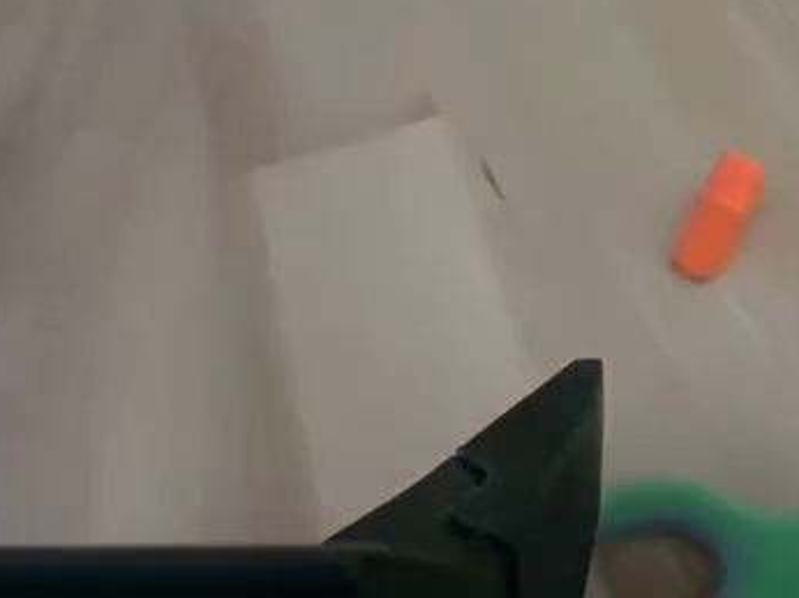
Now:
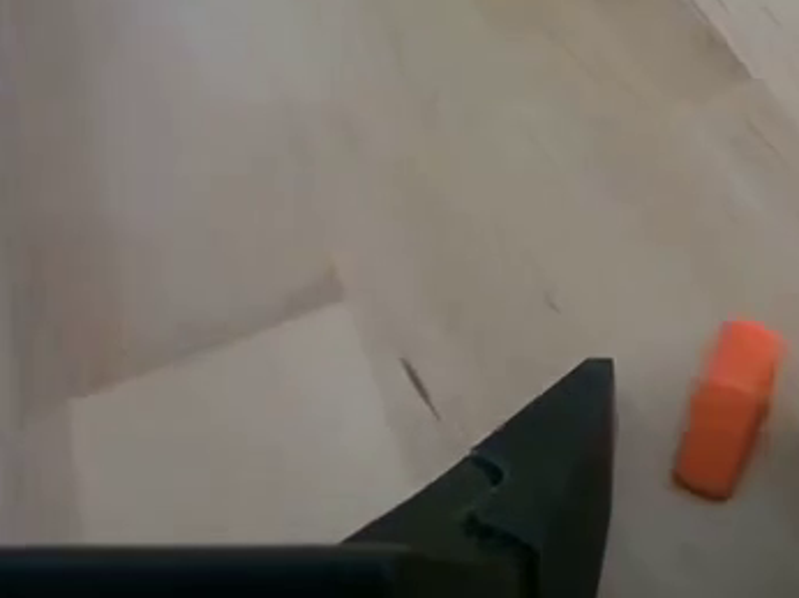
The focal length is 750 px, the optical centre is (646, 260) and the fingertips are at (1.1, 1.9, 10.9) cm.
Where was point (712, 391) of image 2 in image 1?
[706, 205]
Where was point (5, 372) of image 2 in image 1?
[209, 146]
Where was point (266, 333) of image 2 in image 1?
[384, 138]
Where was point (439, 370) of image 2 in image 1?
[507, 170]
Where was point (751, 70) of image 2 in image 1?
out of view
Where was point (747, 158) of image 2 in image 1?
[765, 24]
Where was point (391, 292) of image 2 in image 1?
[473, 111]
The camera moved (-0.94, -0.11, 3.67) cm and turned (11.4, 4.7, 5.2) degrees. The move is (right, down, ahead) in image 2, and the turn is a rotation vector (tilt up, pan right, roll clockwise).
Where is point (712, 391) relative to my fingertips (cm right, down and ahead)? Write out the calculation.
In image 1: (706, 205)
Lens distortion: small
Corrected for the turn = (706, 205) rotated by (-11.4, -4.7, -5.2) degrees = (646, 352)
Parallax in x = 646 - 712 = -66 px
Pixels from centre = 646 - 646 = 0 px
Depth = (focal length × move right - pixels from centre × move ahead) / parallax = (750 × (-0.94) - 0 × 3.67) / (-66) = (-705 - 0) / (-66) = -705 / (-66) = 10.7 cm
Right of the camera = (x - centre x) × depth / focal length = (712 - 646) × 10.7 / 750 = 0.9 cm
Down from the camera = (y - centre y) × depth / focal length = (391 - 260) × 10.7 / 750 = 1.9 cm
Offset = (right, down, depth) - fingertips = (0.9, 1.9, 10.7) - (1.1, 1.9, 10.9) = (-0.2, 0.0, -0.2) cm
Between the fingers? yes
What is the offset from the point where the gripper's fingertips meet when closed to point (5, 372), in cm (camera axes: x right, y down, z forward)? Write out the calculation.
In image 1: (209, 146)
Lens distortion: small
Corrected for the turn = (209, 146) rotated by (-11.4, -4.7, -5.2) degrees = (123, 339)
Parallax in x = 123 - 5 = 118 px
Pixels from centre = 123 - 646 = -523 px
Depth = (focal length × move right - pixels from centre × move ahead) / parallax = (750 × (-0.94) - (-523) × 3.67) / 118 = (-705 - (-1919.41)) / 118 = 1214.41 / 118 = 10.3 cm
Right of the camera = (x - centre x) × depth / focal length = (5 - 646) × 10.3 / 750 = -8.8 cm
Down from the camera = (y - centre y) × depth / focal length = (372 - 260) × 10.3 / 750 = 1.5 cm
Offset = (right, down, depth) - fingertips = (-8.8, 1.5, 10.3) - (1.1, 1.9, 10.9) = (-9.9, -0.4, -0.6) cm
Between the fingers? no
